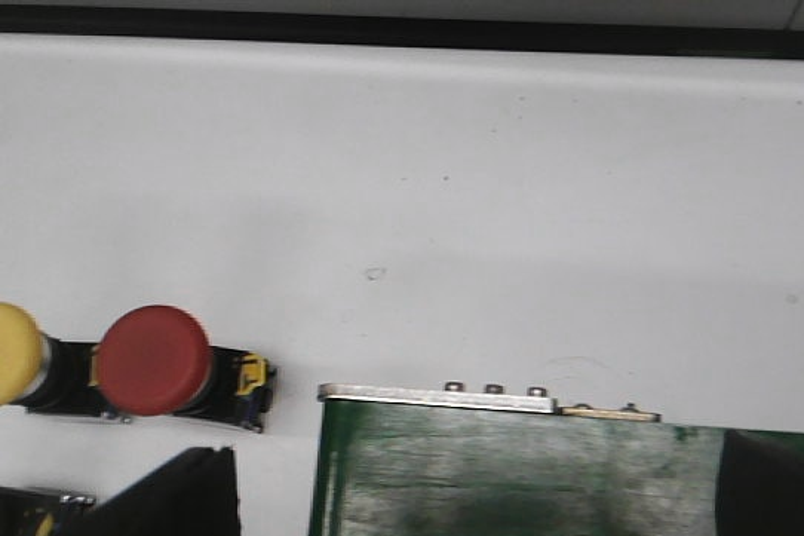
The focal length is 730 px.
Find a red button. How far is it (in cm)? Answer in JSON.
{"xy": [153, 363], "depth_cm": 24.2}
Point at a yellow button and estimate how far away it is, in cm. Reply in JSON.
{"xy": [21, 337], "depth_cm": 24.8}
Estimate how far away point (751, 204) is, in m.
0.326
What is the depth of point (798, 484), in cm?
9.0
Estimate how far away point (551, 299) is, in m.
0.319
